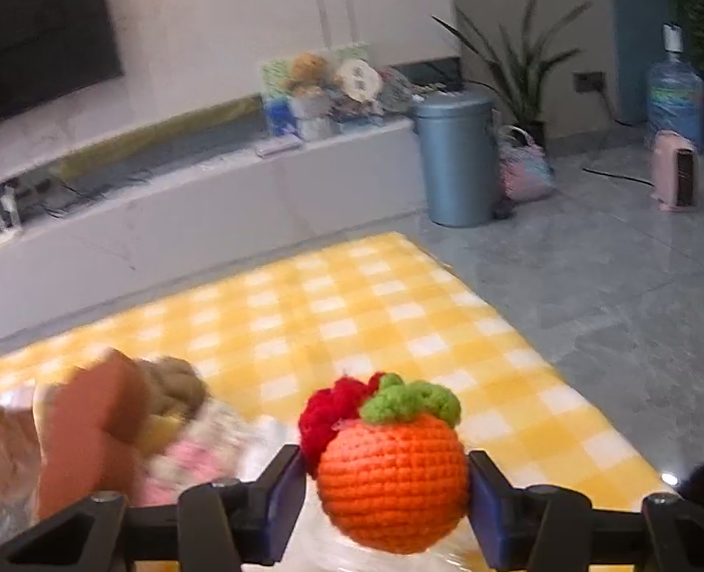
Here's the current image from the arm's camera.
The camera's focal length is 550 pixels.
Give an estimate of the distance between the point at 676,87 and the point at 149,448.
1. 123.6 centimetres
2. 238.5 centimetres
2. 238.5 centimetres
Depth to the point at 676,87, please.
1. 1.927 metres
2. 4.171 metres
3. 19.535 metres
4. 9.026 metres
1. 1.927 metres
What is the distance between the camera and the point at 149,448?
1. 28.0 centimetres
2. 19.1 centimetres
1. 28.0 centimetres
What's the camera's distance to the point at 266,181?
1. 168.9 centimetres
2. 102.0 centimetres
1. 168.9 centimetres
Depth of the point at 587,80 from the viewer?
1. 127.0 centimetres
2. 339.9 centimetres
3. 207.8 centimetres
3. 207.8 centimetres
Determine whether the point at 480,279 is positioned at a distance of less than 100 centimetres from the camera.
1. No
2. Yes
1. No
